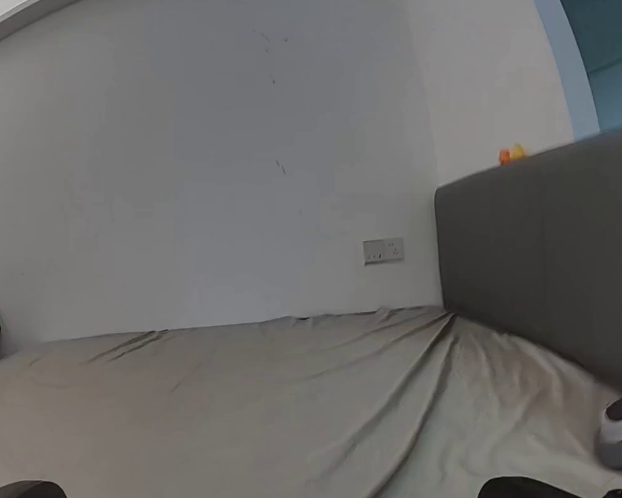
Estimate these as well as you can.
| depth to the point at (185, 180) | 1451 millimetres. |
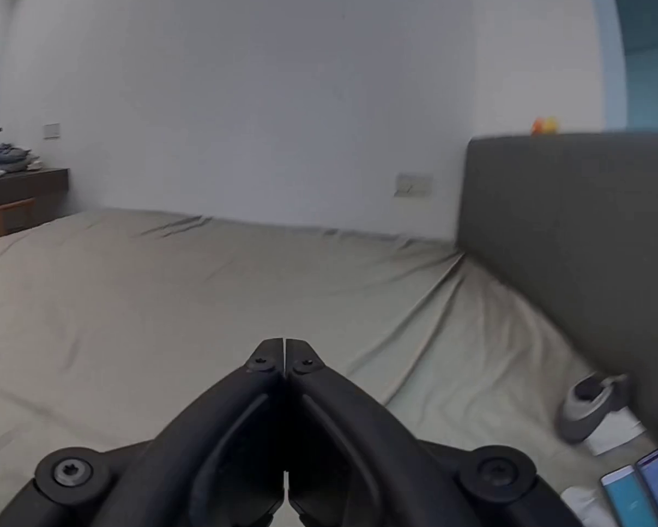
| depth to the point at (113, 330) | 536 millimetres. |
